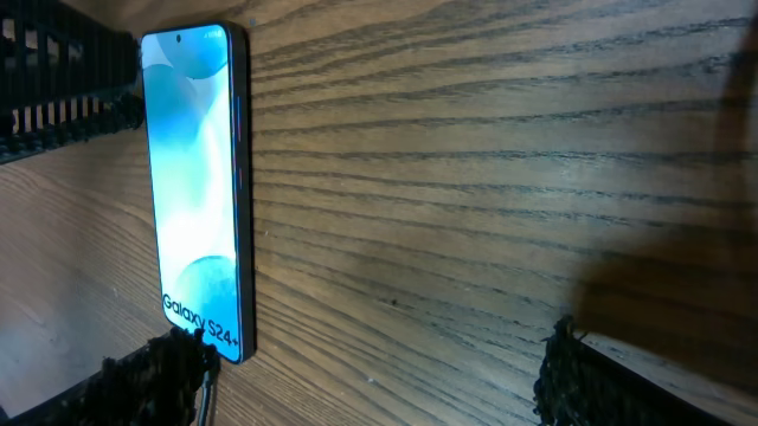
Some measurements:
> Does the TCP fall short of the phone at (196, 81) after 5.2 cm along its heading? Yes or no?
yes
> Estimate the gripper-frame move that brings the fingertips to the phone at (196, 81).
7.9 cm left, 5.4 cm up and 10.3 cm forward.
